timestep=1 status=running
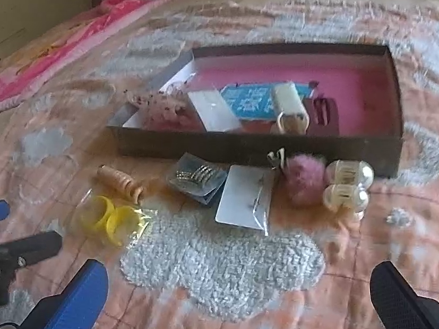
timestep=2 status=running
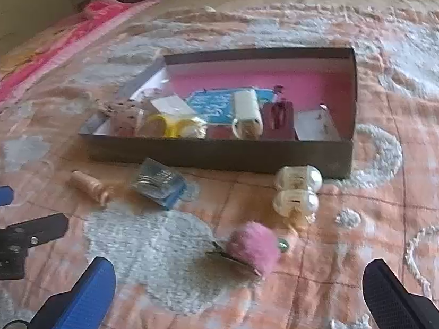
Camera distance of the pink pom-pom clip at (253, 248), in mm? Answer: 213 mm
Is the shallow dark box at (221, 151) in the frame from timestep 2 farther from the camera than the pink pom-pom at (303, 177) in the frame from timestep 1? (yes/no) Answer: Yes
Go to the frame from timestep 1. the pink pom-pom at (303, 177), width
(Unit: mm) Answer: 32 mm
